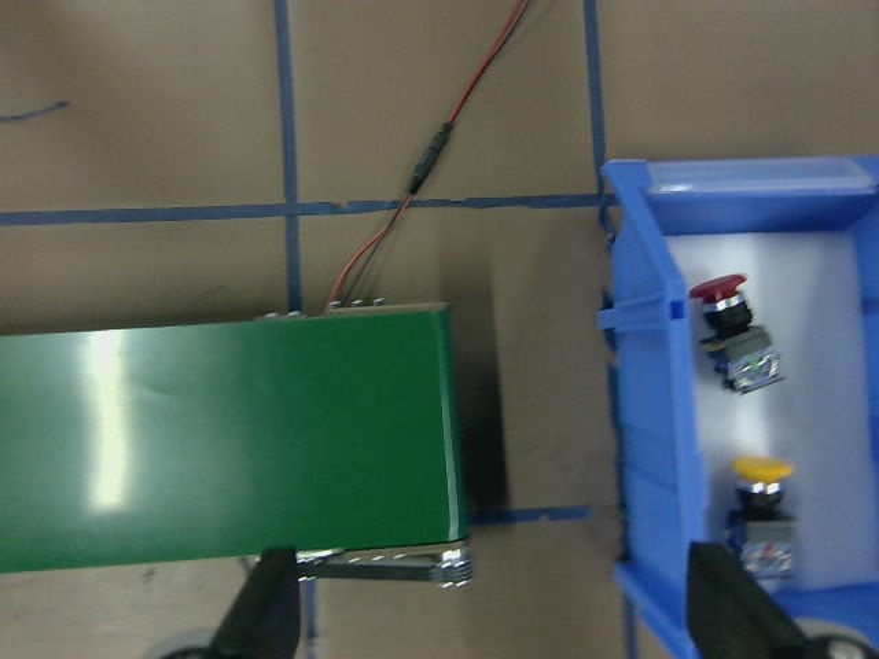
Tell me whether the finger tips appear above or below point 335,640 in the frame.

above

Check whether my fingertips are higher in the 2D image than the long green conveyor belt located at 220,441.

nope

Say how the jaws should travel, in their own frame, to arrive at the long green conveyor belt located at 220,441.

left 15.3 centimeters, then down 4.0 centimeters, then forward 24.1 centimeters

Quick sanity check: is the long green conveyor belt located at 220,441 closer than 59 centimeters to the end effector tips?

yep

